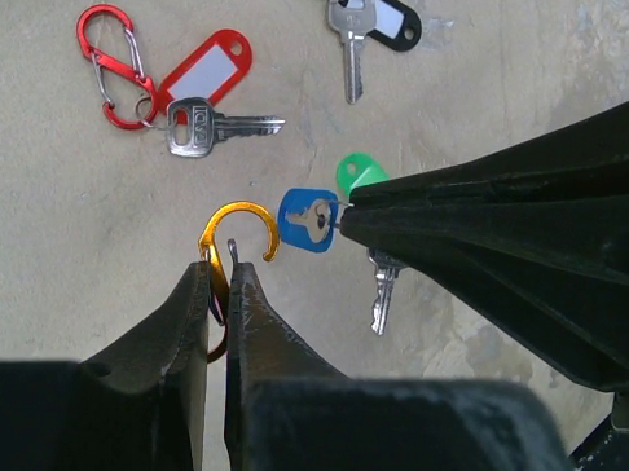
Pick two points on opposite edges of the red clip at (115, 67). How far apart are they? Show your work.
Physical size: about 1.9 cm
Opposite edges: (96, 75), (139, 59)
Size in pixels = sqrt((139 - 96)^2 + (75 - 59)^2) = 46 px
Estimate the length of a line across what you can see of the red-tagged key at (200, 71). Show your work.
Physical size: about 2.1 cm
Opposite edges: (188, 58), (223, 96)
Size in pixels = sqrt((223 - 188)^2 + (96 - 58)^2) = 52 px
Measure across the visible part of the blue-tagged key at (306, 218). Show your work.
Physical size: about 2.1 cm
Opposite edges: (302, 247), (312, 189)
Size in pixels = sqrt((312 - 302)^2 + (247 - 189)^2) = 59 px
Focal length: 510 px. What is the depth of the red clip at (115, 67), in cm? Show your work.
Depth = focal length * physical size / size in pixels = 510 * 1.9 / 46 = 21.1 cm
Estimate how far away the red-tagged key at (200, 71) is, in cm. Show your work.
Depth = focal length * physical size / size in pixels = 510 * 2.1 / 52 = 20.6 cm
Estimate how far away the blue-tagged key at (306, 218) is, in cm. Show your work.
Depth = focal length * physical size / size in pixels = 510 * 2.1 / 59 = 18.2 cm
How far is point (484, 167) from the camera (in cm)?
11.8
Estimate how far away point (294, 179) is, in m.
0.23
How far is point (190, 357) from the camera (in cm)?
8.0
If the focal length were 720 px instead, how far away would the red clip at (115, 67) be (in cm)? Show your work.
Depth = focal length * physical size / size in pixels = 720 * 1.9 / 46 = 29.7 cm
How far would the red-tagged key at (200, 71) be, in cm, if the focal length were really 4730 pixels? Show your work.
Depth = focal length * physical size / size in pixels = 4730 * 2.1 / 52 = 191.0 cm
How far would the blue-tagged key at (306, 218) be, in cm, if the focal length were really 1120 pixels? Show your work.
Depth = focal length * physical size / size in pixels = 1120 * 2.1 / 59 = 39.9 cm
